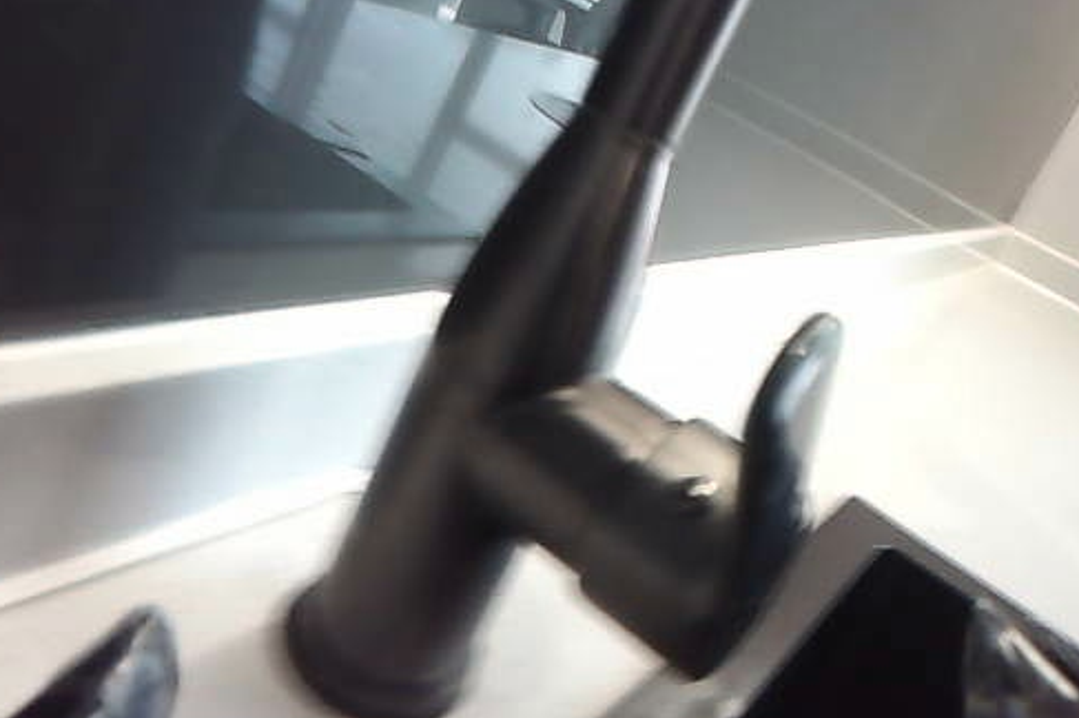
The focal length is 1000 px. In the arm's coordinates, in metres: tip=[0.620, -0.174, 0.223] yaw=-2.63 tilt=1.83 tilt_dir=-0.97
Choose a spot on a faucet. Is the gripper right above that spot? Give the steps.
Faucet: at (517, 446)
Where the gripper would land: below the picture
Offset right in the picture ≈ -0.010 m
Offset up in the picture ≈ 0.111 m
Picture right, in the arm's axes = (cos(yaw), sin(yaw)) = (cos(-2.63), sin(-2.63)) = (-0.872, -0.490)
Picture up, in the arm's axes = (-sin(yaw), cos(yaw)) = (0.490, -0.872)
Move = offset right × picture right + offset up × picture up = -0.010 × (-0.872, -0.490) + 0.111 × (0.490, -0.872) = (0.063, -0.092) m
Goal = tip + move = (0.620, -0.174) + (0.063, -0.092) = (0.683, -0.266) m
Distance to move = √(0.063² + (-0.092)²) = 0.112 m
Lined up (within 0.02 m)? 0.112 ≥ 0.02, so no
